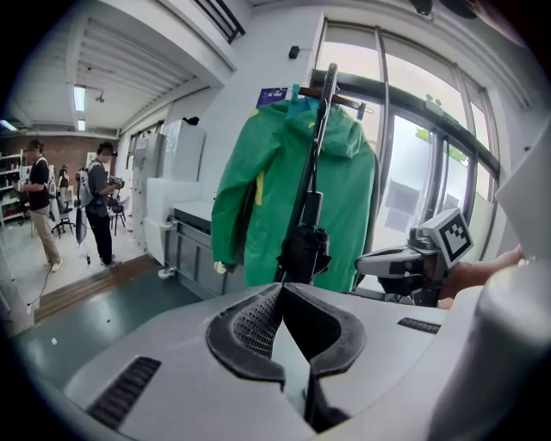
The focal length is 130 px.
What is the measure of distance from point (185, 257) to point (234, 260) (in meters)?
1.00

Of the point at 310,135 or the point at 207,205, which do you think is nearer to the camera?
the point at 310,135

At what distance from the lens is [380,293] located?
4.352 ft

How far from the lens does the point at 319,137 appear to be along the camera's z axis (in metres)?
0.24

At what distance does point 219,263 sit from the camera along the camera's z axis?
0.77 metres

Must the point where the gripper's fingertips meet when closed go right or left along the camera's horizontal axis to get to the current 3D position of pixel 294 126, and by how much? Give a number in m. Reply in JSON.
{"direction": "right", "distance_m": 0.038}

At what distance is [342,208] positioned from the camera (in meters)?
0.38

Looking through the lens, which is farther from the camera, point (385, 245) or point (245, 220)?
point (385, 245)

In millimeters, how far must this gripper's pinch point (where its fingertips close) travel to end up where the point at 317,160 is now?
245

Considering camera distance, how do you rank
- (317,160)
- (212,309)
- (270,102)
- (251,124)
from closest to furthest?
(212,309) → (317,160) → (251,124) → (270,102)

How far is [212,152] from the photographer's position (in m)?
1.34

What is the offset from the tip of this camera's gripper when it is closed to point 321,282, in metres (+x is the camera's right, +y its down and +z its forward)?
(0.145, 0.163, 0.310)

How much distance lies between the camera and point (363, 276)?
0.50 meters

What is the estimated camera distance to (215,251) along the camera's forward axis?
1.554 ft

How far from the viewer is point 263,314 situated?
7.9 cm

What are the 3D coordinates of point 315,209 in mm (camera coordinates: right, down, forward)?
(74, -21, 252)

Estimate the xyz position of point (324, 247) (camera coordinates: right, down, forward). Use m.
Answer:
(0.087, 0.051, 0.234)

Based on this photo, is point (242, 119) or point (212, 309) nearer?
point (212, 309)

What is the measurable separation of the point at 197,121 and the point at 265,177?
5.291 ft

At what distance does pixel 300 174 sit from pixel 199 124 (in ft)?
6.20

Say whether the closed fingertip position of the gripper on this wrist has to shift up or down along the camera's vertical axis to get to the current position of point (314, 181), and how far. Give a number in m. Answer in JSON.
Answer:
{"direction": "up", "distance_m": 0.135}

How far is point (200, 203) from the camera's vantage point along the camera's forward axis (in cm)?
134.8

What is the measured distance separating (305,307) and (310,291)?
0.01 m

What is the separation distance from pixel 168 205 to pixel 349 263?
1.62 m

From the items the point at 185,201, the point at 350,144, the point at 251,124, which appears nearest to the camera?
the point at 350,144

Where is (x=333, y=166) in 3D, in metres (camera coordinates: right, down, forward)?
(0.169, -0.164, 0.362)

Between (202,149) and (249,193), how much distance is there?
1.54 m
